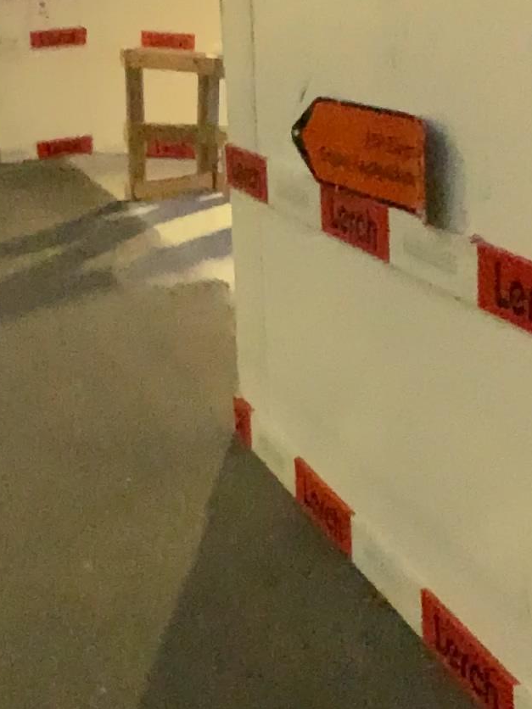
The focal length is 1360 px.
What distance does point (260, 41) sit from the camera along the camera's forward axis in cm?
425

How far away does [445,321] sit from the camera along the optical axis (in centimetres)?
326

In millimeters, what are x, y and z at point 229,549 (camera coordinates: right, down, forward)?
(-113, 597, 4209)

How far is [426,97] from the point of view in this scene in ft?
10.5

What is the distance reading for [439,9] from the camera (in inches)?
120

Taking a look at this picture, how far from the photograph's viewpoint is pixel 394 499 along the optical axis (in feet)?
12.2

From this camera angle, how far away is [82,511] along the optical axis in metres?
4.53

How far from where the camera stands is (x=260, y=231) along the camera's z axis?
4.49 m

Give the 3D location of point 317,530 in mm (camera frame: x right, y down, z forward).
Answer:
(164, 551, 4303)

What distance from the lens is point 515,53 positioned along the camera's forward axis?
8.99 feet

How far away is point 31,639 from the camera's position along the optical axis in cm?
375
